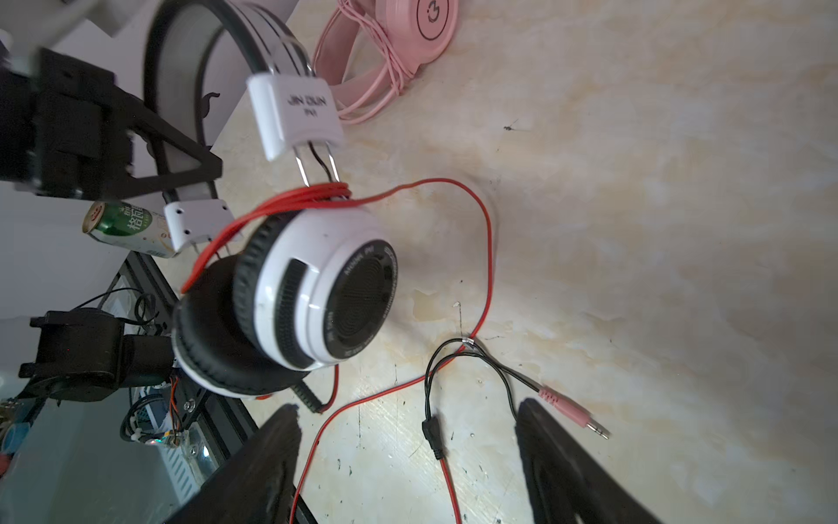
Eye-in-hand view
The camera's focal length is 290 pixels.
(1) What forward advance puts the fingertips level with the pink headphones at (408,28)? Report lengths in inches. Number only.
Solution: 12.9
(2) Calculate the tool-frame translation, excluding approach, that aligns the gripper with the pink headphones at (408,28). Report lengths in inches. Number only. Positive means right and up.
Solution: (0.3, 5.7)
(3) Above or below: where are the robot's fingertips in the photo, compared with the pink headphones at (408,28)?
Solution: below
